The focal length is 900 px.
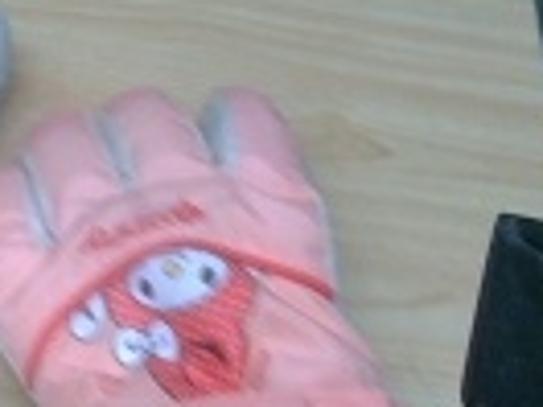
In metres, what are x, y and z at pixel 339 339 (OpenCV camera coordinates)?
(0.015, 0.033, 0.228)

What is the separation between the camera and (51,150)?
0.274 meters

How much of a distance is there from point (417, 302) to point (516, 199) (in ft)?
0.211

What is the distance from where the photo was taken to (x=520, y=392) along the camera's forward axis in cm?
9.5

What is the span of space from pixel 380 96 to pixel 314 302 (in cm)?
15.2

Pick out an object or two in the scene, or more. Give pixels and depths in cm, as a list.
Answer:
- cartoon glove (195, 330): 22.4 cm

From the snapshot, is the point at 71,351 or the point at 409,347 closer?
the point at 71,351

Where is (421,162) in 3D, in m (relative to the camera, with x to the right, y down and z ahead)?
(0.052, -0.015, 0.347)

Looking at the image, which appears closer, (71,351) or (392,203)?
(71,351)

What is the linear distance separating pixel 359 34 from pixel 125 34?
98 millimetres

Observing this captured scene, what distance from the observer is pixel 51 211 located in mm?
253

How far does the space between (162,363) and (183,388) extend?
0.011 meters

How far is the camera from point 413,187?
13.29 inches

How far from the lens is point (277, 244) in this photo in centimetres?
24.2

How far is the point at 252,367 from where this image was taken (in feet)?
0.713

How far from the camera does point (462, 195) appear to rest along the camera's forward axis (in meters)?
0.339

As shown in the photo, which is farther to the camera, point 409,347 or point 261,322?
point 409,347

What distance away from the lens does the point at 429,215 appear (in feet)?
1.078
